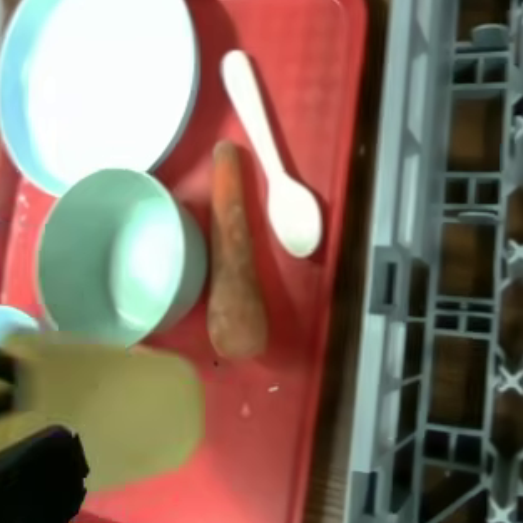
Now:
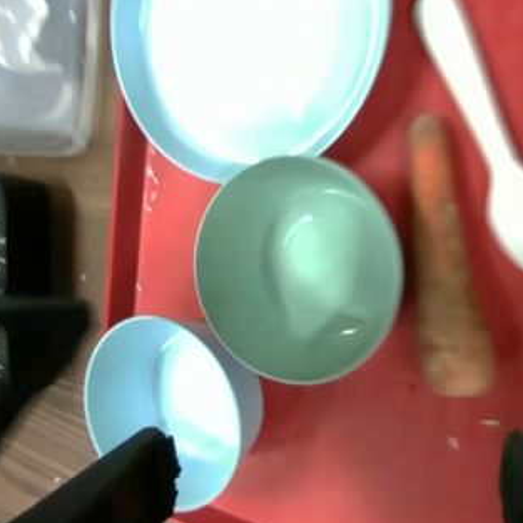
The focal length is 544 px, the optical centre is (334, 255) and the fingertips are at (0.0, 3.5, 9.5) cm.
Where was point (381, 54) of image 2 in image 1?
[195, 98]
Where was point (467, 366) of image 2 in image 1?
[237, 327]
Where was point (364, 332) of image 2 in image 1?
[169, 310]
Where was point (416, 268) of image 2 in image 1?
[212, 257]
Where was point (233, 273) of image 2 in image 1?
[68, 266]
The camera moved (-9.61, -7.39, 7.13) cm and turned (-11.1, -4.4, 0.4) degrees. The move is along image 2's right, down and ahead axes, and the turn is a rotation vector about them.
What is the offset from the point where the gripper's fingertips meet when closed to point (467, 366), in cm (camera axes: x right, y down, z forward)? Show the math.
Same point in image 1: (237, 327)
Lens distortion: small
Without the rotation = (237, 327) rotated by (11.1, 4.4, -0.4) degrees = (280, 221)
Parallax in x = 280 − 467 = -187 px
Pixels from centre = 280 − 334 = -54 px
Depth = (focal length × move right − pixels from centre × move ahead) / parallax = (544 × (-9.61) − (-54) × 7.13) / (-187) = (-5227.84 − (-385.02)) / (-187) = -4842.82 / (-187) = 25.9 cm
Right of the camera = (x − centre x) × depth / focal length = (467 − 334) × 25.9 / 544 = 6.3 cm
Down from the camera = (y − centre y) × depth / focal length = (366 − 255) × 25.9 / 544 = 5.3 cm
From the fingertips = (right, down, depth) − fingertips = (6.3, 5.3, 25.9) − (0.0, 3.5, 9.5) = (6.3, 1.8, 16.4) cm
Between the fingers? no
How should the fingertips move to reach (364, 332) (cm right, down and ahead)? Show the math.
Same point in image 1: (169, 310)
Lens distortion: small
Without the rotation = (169, 310) rotated by (11.1, 4.4, -0.4) degrees = (214, 205)
Parallax in x = 214 − 364 = -150 px
Pixels from centre = 214 − 334 = -120 px
Depth = (focal length × move right − pixels from centre × move ahead) / parallax = (544 × (-9.61) − (-120) × 7.13) / (-150) = (-5227.84 − (-855.6)) / (-150) = -4372.24 / (-150) = 29.1 cm
Right of the camera = (x − centre x) × depth / focal length = (364 − 334) × 29.1 / 544 = 1.6 cm
Down from the camera = (y − centre y) × depth / focal length = (332 − 255) × 29.1 / 544 = 4.1 cm
From the fingertips = (right, down, depth) − fingertips = (1.6, 4.1, 29.1) − (0.0, 3.5, 9.5) = (1.6, 0.6, 19.6) cm
Between the fingers? no
